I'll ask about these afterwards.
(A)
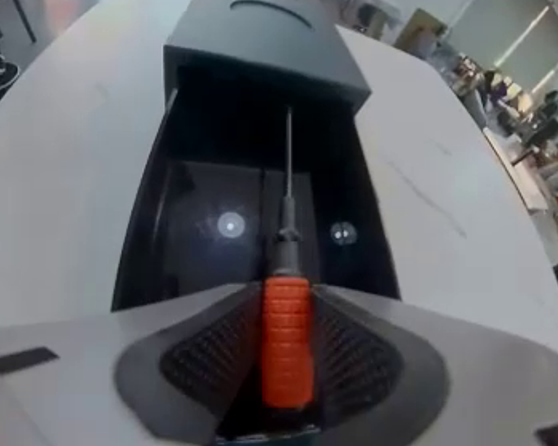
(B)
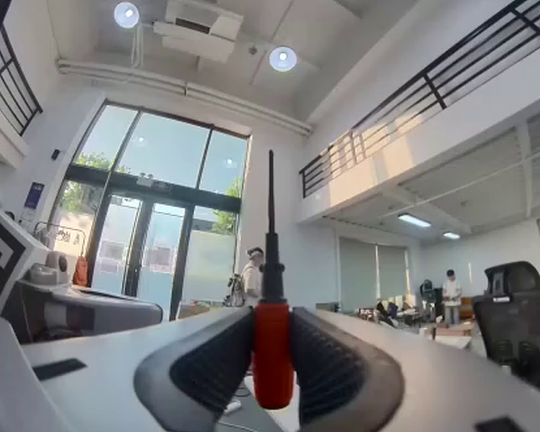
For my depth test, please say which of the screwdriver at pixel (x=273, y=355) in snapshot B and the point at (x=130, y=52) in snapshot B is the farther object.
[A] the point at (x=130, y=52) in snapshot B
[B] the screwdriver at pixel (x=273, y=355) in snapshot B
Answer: [A]
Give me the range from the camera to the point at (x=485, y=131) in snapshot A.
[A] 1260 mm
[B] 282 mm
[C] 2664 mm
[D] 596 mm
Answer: [A]
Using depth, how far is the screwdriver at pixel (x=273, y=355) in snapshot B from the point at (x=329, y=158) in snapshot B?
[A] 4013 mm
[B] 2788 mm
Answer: [A]
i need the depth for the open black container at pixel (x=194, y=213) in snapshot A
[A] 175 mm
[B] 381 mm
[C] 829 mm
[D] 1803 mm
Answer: [A]
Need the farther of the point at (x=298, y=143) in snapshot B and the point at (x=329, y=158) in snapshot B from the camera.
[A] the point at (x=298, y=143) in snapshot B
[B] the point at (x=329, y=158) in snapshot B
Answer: [A]
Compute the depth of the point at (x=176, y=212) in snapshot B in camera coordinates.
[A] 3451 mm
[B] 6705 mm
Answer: [A]
